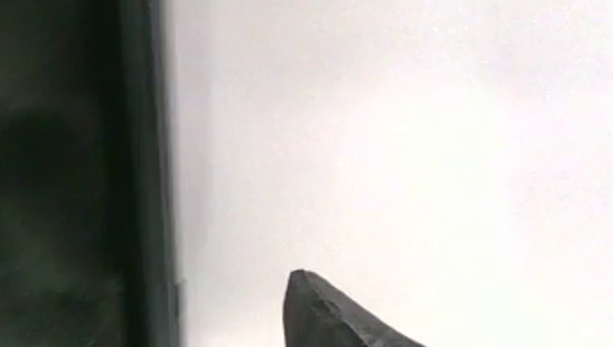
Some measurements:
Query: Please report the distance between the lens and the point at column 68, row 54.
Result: About 0.137 m.
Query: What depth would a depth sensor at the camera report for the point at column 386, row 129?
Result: About 0.295 m.
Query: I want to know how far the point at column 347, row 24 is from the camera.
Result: About 0.304 m.
